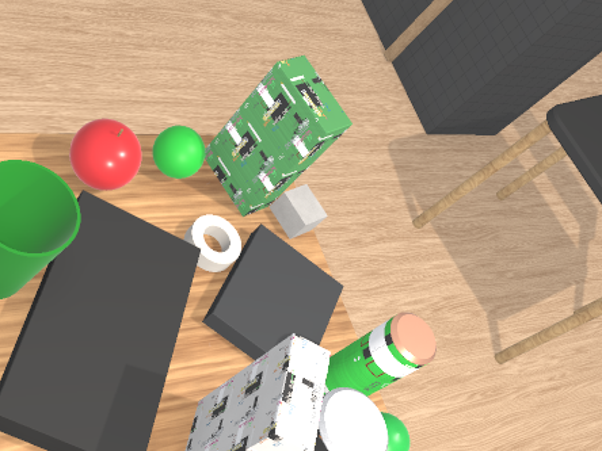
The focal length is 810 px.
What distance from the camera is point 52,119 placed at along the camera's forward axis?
1.614 m

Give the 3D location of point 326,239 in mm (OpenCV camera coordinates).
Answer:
(56, 31, 1883)

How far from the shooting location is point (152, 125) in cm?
176.0

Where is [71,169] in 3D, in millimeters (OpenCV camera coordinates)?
(-233, -57, 811)

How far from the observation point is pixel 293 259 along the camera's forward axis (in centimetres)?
88.9

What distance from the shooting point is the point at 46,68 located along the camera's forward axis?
5.490ft

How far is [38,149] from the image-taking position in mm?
801

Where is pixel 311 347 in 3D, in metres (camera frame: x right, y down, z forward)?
(0.008, 0.097, 0.648)

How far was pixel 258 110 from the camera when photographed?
0.847 meters

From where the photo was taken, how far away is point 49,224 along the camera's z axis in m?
0.689

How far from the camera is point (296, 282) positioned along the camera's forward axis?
87.4 cm

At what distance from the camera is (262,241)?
0.876 metres
